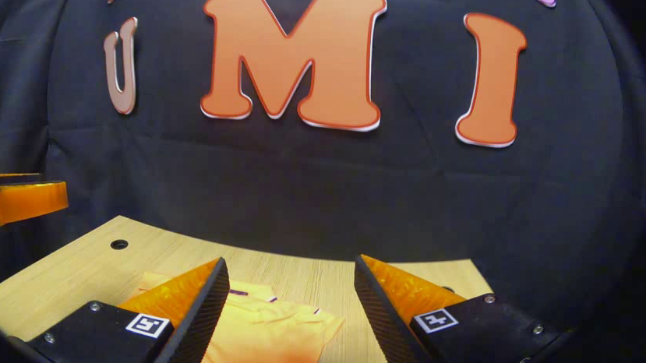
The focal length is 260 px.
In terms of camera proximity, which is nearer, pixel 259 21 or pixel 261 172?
pixel 259 21

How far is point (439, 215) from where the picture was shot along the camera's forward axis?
54.9 cm

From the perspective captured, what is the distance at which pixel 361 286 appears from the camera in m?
0.137

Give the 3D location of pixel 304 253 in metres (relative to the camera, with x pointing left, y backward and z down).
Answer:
(0.042, -0.614, 0.208)

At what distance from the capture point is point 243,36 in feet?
1.236

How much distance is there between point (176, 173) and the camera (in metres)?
0.535

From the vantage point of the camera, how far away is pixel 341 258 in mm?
615

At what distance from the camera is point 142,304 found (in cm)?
7.8

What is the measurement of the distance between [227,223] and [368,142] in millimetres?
400

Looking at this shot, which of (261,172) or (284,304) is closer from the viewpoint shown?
(284,304)

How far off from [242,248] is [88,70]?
2.454 ft

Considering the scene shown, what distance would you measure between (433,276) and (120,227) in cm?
85.8

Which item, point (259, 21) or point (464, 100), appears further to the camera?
point (464, 100)

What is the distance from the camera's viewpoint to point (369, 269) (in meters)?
0.136

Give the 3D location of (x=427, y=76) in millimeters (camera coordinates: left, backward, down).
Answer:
(-205, -406, -213)

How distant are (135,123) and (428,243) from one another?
81.7 cm

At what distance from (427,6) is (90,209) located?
1.144 m

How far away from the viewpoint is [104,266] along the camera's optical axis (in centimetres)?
37.8

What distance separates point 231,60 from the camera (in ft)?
1.314

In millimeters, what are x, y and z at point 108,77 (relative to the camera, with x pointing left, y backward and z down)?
(571, -435, -310)

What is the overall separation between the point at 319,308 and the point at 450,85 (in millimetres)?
535
